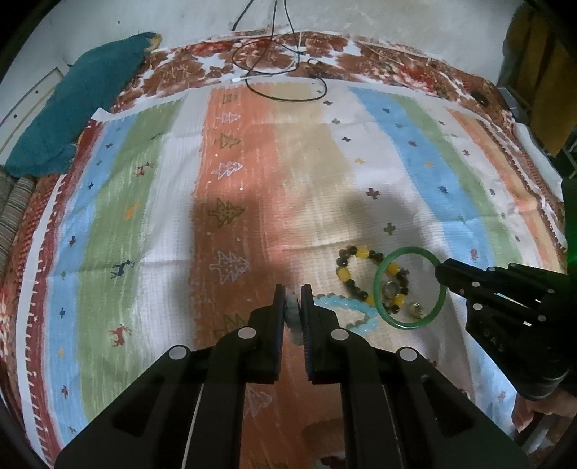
Report the depth value at point (x=376, y=109). Tell me briefly.
Answer: Somewhere near 387 mm.
Ranking point (x=271, y=402) and point (x=112, y=254) by distance from the camera, which comes out farther? Tell me briefly.
Answer: That would be point (x=112, y=254).
Work out how far point (x=256, y=397) is from point (x=427, y=275). Tell me briefly.
Answer: About 223 mm apart.
How far into the scene is point (x=256, y=397), counting from the camera? Tell me briefly.
Answer: Point (x=256, y=397) sits about 154 mm away.
